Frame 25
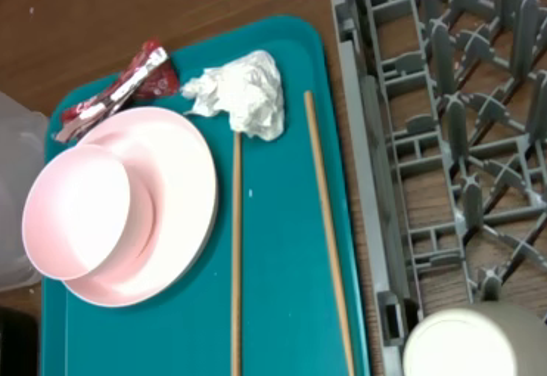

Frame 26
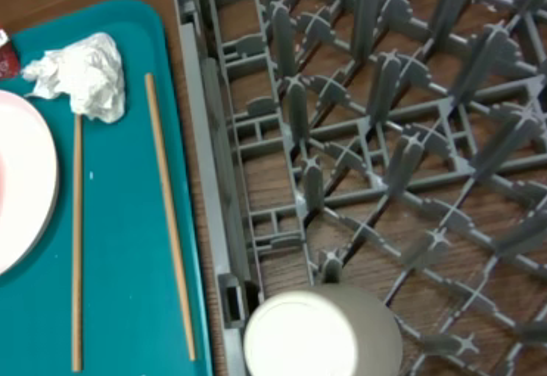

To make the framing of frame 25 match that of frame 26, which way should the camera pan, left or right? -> right
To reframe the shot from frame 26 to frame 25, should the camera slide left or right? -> left
